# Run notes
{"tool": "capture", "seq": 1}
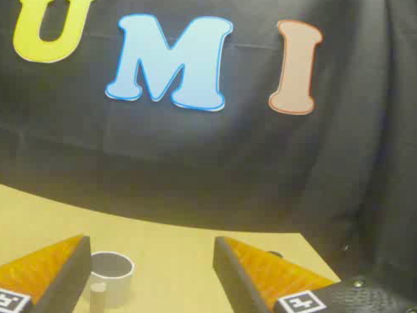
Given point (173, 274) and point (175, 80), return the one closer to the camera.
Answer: Point (173, 274).
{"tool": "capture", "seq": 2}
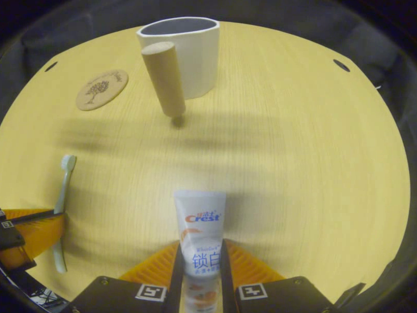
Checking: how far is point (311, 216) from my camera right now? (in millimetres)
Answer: 128 millimeters.
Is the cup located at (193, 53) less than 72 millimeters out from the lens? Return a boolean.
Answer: False
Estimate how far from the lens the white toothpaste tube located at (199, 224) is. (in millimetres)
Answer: 105 millimeters.
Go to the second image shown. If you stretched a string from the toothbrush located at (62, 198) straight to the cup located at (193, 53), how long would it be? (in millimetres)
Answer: 216 millimeters.
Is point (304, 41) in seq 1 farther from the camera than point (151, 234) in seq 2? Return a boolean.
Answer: True
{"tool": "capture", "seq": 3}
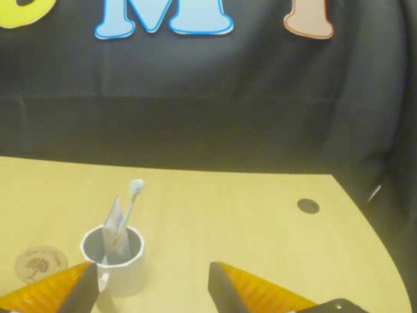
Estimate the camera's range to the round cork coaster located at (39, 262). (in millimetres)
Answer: 264 millimeters.
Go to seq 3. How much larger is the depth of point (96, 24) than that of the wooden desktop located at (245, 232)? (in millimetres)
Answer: 91 millimeters.
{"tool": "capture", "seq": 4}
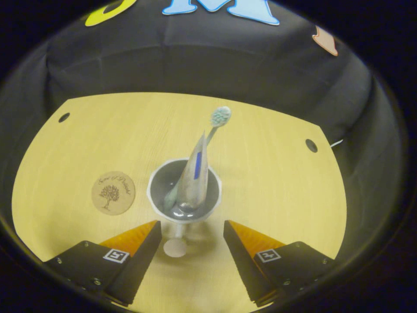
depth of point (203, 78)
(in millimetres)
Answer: 387 millimeters.
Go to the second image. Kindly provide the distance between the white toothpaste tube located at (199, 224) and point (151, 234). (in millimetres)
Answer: 53 millimeters.
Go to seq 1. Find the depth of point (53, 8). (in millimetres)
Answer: 636 millimeters.
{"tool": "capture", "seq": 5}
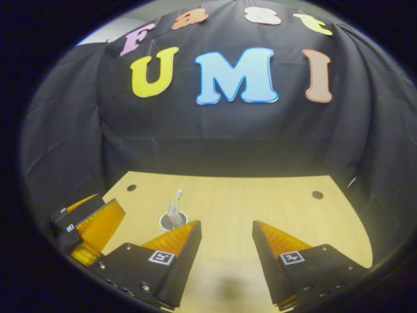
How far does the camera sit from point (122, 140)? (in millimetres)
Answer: 805 millimeters.
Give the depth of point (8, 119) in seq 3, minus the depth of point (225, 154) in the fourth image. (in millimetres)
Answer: 311 millimeters.
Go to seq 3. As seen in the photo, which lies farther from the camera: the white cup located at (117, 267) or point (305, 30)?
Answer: Point (305, 30).
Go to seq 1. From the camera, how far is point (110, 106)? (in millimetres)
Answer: 703 millimeters.
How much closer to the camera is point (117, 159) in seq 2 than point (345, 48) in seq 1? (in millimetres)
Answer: 534 millimeters.
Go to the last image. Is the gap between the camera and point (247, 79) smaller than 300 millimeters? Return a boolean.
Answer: False
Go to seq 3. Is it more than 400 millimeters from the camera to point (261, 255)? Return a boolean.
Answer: False
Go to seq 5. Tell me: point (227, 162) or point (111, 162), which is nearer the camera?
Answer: Point (227, 162).
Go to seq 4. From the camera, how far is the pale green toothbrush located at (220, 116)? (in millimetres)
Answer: 116 millimeters.
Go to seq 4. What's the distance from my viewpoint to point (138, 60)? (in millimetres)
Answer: 320 millimeters.
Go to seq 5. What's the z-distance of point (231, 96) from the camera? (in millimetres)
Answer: 515 millimeters.
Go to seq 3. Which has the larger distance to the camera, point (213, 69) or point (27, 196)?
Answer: Point (213, 69).
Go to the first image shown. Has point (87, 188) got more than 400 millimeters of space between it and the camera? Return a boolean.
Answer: True
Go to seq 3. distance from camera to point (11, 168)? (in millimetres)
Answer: 478 millimeters.
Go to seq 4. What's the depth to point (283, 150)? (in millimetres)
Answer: 300 millimeters.
